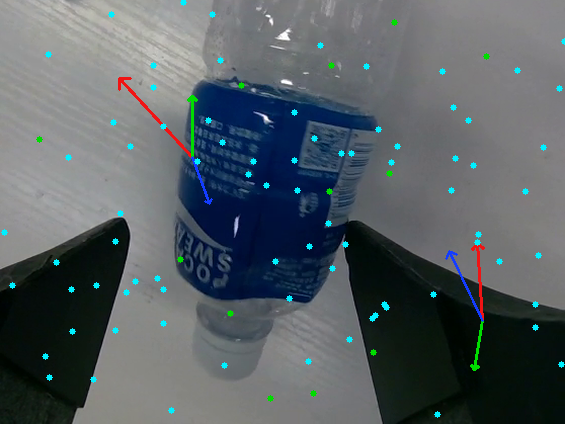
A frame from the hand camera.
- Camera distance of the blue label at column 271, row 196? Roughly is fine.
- 0.12 m
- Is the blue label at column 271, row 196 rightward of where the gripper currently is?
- Yep
